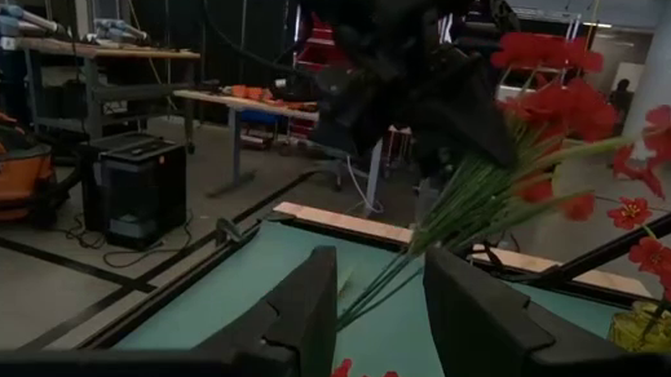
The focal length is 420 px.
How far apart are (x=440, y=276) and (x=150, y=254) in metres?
2.656

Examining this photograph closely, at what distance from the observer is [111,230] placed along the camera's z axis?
256.1 centimetres

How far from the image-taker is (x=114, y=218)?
100.21 inches

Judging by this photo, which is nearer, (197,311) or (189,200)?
(197,311)

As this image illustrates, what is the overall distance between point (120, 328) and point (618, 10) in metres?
5.350

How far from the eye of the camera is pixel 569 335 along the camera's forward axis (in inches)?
2.40

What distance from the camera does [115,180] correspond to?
8.066 ft

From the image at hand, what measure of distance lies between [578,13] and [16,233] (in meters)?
5.298

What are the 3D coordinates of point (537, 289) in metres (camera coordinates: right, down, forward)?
(0.343, 0.173, 0.695)

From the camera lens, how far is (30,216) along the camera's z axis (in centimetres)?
262.3

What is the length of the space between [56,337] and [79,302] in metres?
0.257

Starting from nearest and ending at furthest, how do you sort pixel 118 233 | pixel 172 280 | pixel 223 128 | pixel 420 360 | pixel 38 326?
1. pixel 420 360
2. pixel 172 280
3. pixel 38 326
4. pixel 118 233
5. pixel 223 128

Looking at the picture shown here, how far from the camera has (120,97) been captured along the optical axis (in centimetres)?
367.9

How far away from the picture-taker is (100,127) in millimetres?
3532

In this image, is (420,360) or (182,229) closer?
(420,360)

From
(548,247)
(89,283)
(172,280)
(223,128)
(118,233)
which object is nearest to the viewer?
(172,280)

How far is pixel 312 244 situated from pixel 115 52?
3.513 meters

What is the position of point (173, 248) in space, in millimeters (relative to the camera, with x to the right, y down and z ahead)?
(-991, 371, 2591)

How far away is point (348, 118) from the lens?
0.987 ft

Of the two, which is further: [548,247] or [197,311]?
[548,247]

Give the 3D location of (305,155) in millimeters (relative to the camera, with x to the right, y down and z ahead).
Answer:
(-350, -391, 5028)

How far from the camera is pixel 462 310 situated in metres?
0.079

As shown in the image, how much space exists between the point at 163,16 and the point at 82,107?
172.8cm
